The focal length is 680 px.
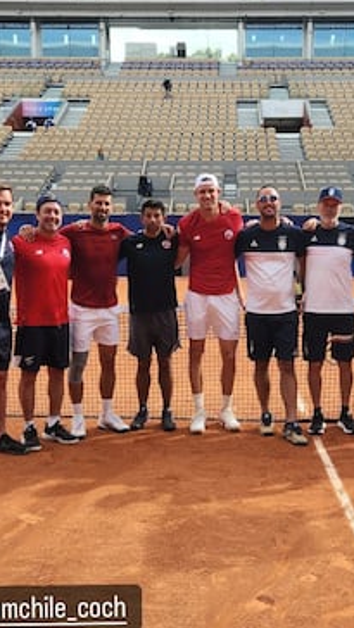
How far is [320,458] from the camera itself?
5938 millimetres

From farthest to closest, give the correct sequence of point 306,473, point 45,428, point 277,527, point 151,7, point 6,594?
point 151,7 → point 45,428 → point 306,473 → point 277,527 → point 6,594

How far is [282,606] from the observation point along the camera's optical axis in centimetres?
364

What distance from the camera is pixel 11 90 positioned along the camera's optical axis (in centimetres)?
3672

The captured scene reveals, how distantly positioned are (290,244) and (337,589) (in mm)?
3371

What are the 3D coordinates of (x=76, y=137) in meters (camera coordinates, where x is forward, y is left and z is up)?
(31.55, 4.49, 7.95)

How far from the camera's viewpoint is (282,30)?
132ft

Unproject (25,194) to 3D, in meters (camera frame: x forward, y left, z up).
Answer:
(26.27, 5.69, 4.48)

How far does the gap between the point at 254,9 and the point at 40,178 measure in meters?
17.9

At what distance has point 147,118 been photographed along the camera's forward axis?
33.6 metres

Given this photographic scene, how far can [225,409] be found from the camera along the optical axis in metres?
6.90

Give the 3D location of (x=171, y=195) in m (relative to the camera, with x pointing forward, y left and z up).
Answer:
(26.15, 0.17, 4.46)

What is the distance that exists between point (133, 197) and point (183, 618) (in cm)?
2352

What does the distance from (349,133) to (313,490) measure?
94.0 feet

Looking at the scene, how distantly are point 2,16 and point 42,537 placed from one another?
4019 centimetres

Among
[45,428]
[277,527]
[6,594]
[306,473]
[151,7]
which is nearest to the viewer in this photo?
[6,594]

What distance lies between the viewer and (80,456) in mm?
6094

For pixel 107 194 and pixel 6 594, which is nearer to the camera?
pixel 6 594

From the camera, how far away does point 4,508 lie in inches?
197

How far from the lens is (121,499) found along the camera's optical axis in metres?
5.11

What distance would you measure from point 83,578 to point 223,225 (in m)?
3.58

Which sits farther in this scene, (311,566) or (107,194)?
(107,194)

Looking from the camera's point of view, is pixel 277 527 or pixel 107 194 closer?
pixel 277 527
